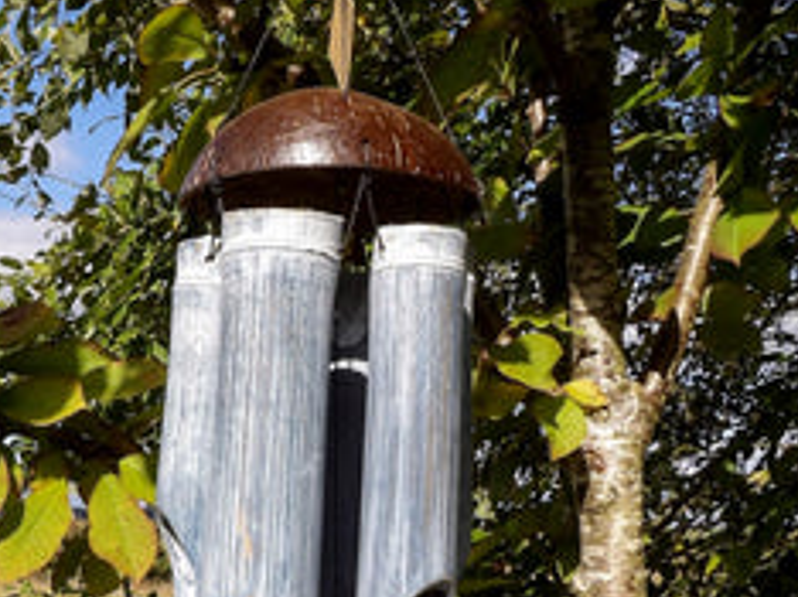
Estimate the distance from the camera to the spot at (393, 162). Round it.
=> 53 centimetres.
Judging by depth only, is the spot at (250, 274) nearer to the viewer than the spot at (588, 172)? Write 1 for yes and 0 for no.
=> 1
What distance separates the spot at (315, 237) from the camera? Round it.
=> 51 centimetres.
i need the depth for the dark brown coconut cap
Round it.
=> 52 centimetres.
